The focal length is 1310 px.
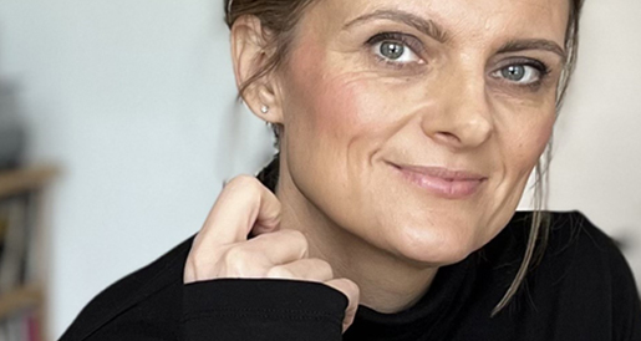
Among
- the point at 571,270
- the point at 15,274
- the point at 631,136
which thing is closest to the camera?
the point at 571,270

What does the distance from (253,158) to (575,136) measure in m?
4.19

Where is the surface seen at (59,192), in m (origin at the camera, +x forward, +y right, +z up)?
(2.63, -0.51, -0.04)

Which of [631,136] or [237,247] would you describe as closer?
[237,247]

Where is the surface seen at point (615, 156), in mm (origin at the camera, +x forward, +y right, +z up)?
(6653, 1521, 76)

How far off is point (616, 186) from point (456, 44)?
603 cm

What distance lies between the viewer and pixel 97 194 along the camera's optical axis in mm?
2624

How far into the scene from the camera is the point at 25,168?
254cm

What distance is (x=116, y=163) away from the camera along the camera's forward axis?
261 centimetres

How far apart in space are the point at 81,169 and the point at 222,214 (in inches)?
74.0

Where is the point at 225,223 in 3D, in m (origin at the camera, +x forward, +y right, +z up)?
(0.78, -0.06, -0.03)

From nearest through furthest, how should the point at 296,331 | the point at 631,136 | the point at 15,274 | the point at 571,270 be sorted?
the point at 296,331
the point at 571,270
the point at 15,274
the point at 631,136

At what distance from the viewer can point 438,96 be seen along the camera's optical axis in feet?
2.79

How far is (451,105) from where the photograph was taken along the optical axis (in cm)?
84

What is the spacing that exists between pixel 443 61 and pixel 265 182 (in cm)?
24

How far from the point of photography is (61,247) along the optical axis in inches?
104

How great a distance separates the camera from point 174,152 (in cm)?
258

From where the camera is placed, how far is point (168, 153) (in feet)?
8.48

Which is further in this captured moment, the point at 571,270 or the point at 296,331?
the point at 571,270

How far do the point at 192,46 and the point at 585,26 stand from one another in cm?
385

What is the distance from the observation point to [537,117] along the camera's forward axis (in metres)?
0.89

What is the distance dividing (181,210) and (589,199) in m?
4.40

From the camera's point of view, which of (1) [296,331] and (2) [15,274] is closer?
(1) [296,331]
